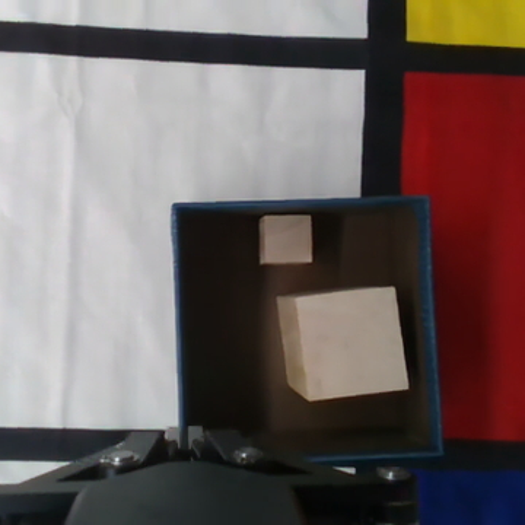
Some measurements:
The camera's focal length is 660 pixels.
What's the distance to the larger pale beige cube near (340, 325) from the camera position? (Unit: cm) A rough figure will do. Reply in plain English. From the lens, the larger pale beige cube near (340, 325) is about 37 cm away.
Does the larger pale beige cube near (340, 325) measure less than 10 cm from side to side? yes
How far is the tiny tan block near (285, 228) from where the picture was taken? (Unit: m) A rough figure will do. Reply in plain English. The tiny tan block near (285, 228) lies at roughly 0.41 m from the camera.
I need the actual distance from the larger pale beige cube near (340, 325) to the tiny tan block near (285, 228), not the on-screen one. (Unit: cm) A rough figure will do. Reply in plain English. The straight-line distance between the larger pale beige cube near (340, 325) and the tiny tan block near (285, 228) is 7 cm.
